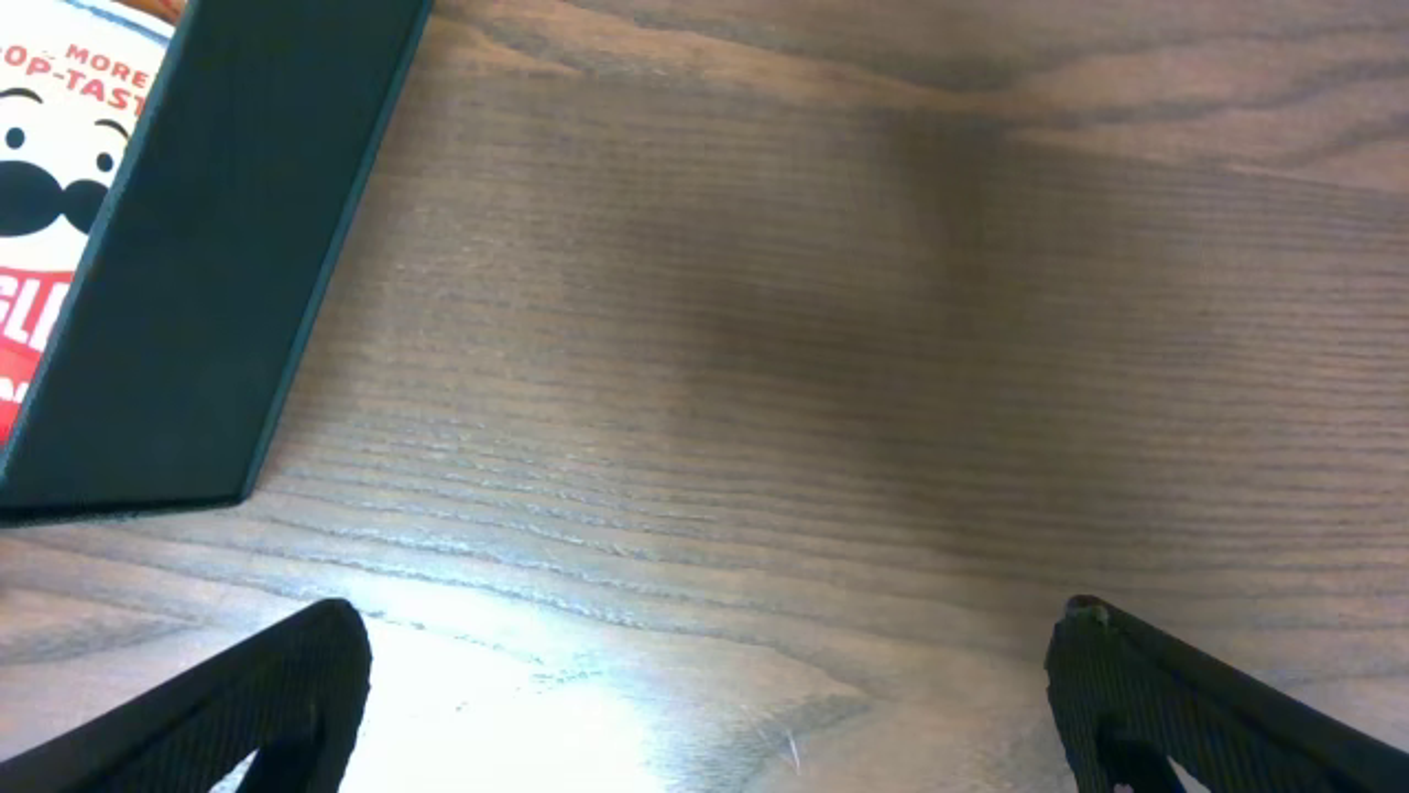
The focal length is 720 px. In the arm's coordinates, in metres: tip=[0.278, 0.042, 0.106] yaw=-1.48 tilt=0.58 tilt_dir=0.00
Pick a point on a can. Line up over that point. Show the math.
Can: pixel (80, 45)
Going straight down, the gripper lands at: (674, 569)
Gap right in the image ≈ -0.127 m
Gap up in the image ≈ 0.113 m
Image right, in the arm's axes = (cos(yaw), sin(yaw)) = (cos(-1.48), sin(-1.48)) = (0.091, -0.996)
Image up, in the arm's axes = (-sin(yaw), cos(yaw)) = (0.996, 0.091)
Move = gap right × image right + gap up × image up = -0.127 × (0.091, -0.996) + 0.113 × (0.996, 0.091) = (0.101, 0.137) m
New position = tip + move = (0.278, 0.042) + (0.101, 0.137) = (0.379, 0.179) m
Length of the move = √(0.101² + 0.137²) = 0.170 m
Lined up to begin with (within 0.02 m)? 0.170 ≥ 0.02, so no
